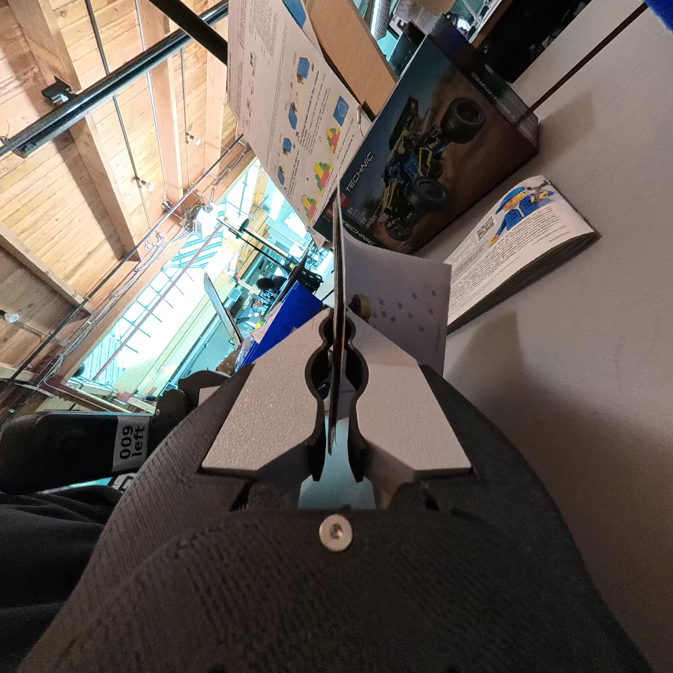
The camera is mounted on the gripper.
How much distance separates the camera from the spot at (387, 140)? 0.301m
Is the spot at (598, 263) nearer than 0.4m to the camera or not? yes
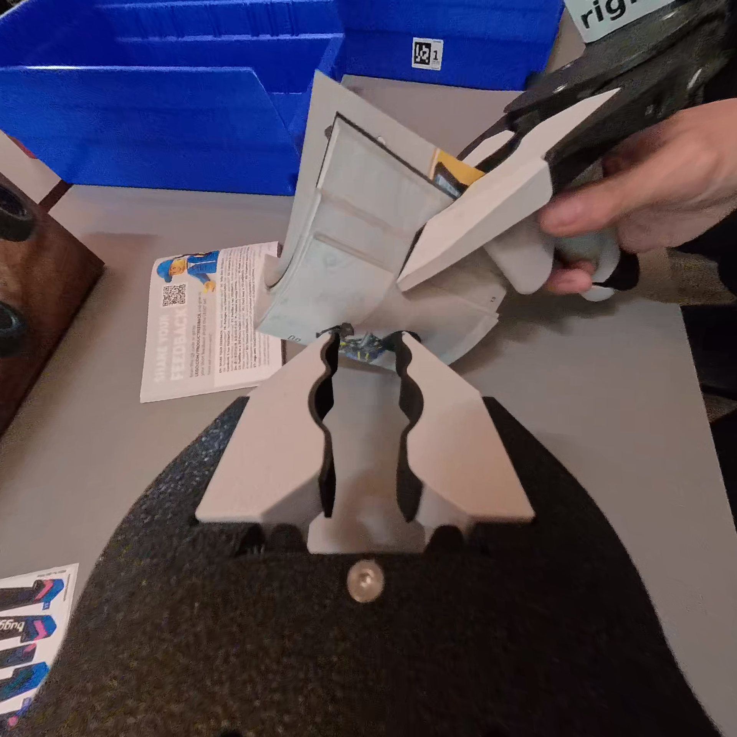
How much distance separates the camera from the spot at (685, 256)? 0.258m
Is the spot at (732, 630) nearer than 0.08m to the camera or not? no
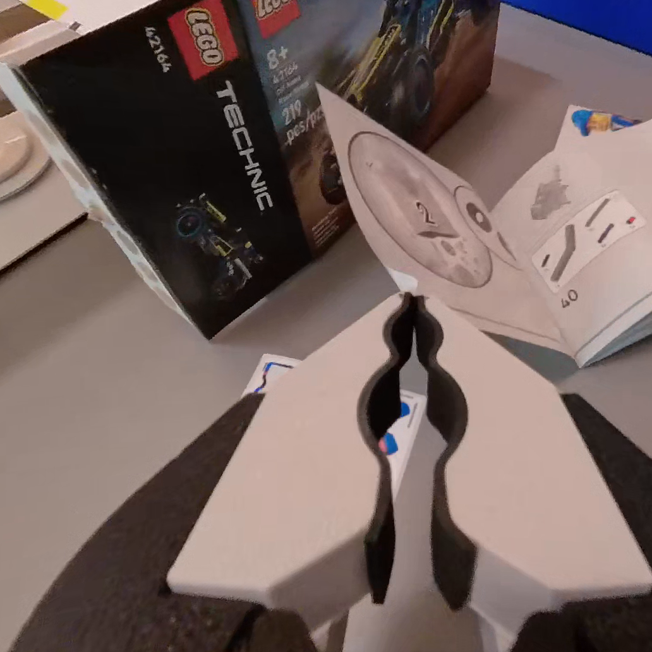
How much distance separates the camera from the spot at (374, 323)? 0.118m
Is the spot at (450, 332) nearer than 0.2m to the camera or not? yes
